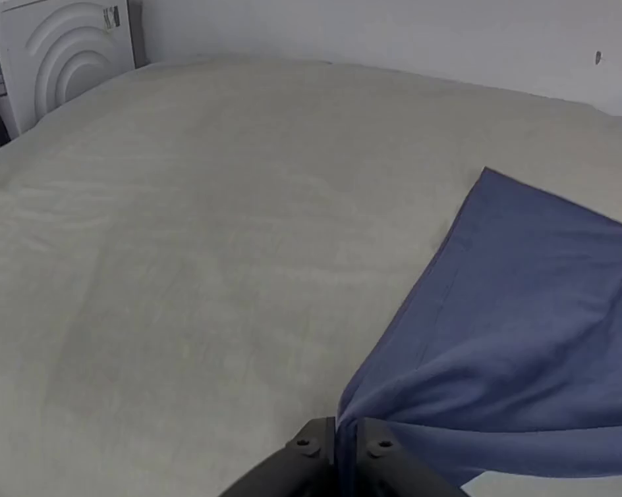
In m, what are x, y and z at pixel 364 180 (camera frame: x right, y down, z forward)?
(0.065, -0.085, 0.452)

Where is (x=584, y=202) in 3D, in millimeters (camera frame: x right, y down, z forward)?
(381, -68, 428)

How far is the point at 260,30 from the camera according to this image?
1.14 meters

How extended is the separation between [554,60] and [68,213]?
1294 millimetres

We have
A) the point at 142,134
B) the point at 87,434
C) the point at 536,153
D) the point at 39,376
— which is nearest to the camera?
the point at 87,434

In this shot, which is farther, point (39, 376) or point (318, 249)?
point (318, 249)

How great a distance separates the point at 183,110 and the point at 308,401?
2.061 feet

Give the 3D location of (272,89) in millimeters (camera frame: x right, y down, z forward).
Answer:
(-88, -344, 765)

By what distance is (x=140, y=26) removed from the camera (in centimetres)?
121.2

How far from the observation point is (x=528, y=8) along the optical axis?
0.84 meters

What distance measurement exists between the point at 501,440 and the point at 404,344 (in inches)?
3.81

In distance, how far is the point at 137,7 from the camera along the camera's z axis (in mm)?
1167

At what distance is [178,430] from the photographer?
218mm

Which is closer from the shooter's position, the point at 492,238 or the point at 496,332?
the point at 496,332

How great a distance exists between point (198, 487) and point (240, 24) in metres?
1.33

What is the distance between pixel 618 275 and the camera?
11.38 inches

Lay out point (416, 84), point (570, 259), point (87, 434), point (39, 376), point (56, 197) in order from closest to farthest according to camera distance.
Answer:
point (87, 434)
point (39, 376)
point (570, 259)
point (56, 197)
point (416, 84)

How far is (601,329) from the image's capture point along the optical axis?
24.4 centimetres

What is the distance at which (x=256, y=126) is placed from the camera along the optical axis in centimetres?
59.5

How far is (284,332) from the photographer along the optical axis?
10.99 inches

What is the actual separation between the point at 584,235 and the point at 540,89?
0.91 m

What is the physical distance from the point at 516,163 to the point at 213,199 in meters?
0.44

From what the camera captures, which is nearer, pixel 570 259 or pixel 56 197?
pixel 570 259
